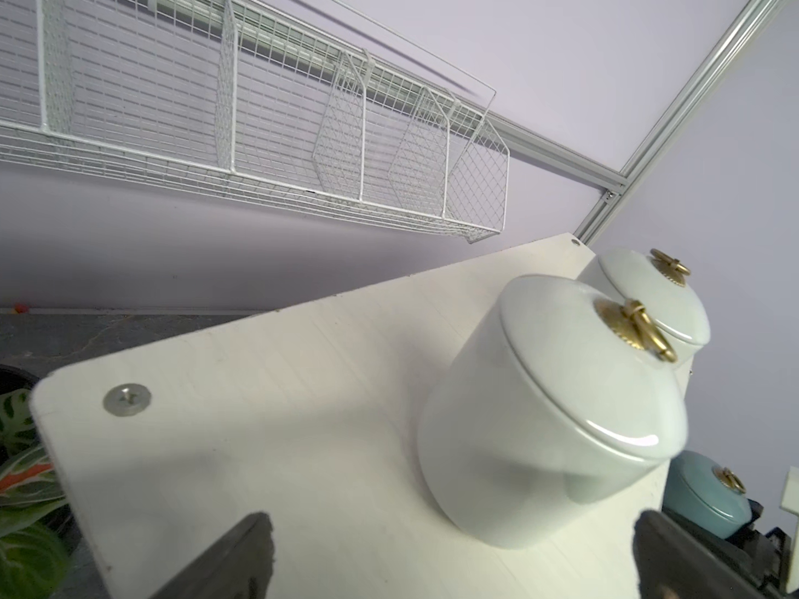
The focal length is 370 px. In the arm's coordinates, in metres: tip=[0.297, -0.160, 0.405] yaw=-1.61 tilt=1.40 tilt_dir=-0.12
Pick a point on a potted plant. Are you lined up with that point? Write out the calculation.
Potted plant: pixel (7, 539)
Where the gripper would land, going straight down: (384, 593)
Error right in the picture ≈ -0.144 m
Error up in the picture ≈ 0.031 m
Picture right, in the arm's axes = (cos(yaw), sin(yaw)) = (cos(-1.61), sin(-1.61)) = (-0.039, -0.999)
Picture up, in the arm's axes = (-sin(yaw), cos(yaw)) = (0.999, -0.039)
Move = error right × picture right + error up × picture up = -0.144 × (-0.039, -0.999) + 0.031 × (0.999, -0.039) = (0.037, 0.143) m
Target = tip + move = (0.297, -0.160) + (0.037, 0.143) = (0.334, -0.017) m
Distance to move = √(0.037² + 0.143²) = 0.148 m
Lined up (within 0.02 m)? 0.148 ≥ 0.02, so no
